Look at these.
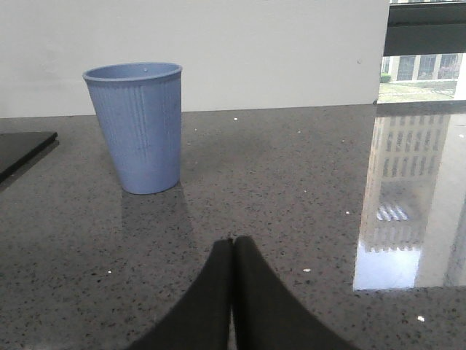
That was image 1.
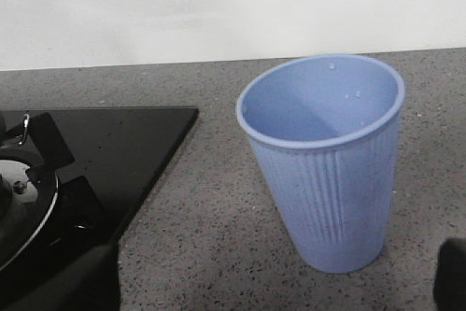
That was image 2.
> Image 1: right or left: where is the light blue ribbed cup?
left
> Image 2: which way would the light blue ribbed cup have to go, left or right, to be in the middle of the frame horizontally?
left
